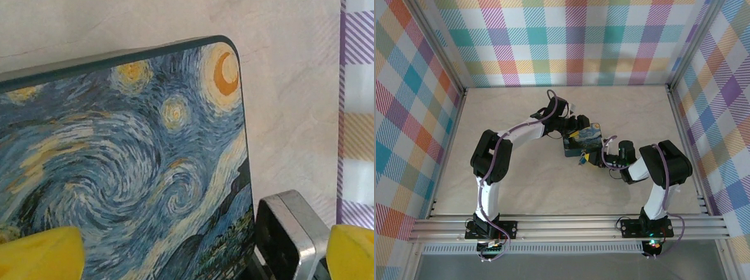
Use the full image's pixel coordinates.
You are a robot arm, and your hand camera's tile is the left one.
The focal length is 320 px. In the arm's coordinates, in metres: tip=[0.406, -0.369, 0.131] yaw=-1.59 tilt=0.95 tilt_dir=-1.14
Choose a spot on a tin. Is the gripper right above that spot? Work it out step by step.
Tin: pixel (107, 161)
Going straight down, the gripper lands at: (129, 216)
Gap right in the picture ≈ -0.007 m
Gap up in the picture ≈ 0.022 m
Picture right, in the arm's axes = (cos(yaw), sin(yaw)) = (cos(-1.59), sin(-1.59)) = (-0.019, -1.000)
Picture up, in the arm's axes = (-sin(yaw), cos(yaw)) = (1.000, -0.019)
Move = gap right × picture right + gap up × picture up = -0.007 × (-0.019, -1.000) + 0.022 × (1.000, -0.019) = (0.022, 0.007) m
Target = tip + move = (0.406, -0.369) + (0.022, 0.007) = (0.428, -0.362) m
Length of the move = √(0.022² + 0.007²) = 0.023 m
Lined up (within 0.02 m)? 0.023 ≥ 0.02, so no
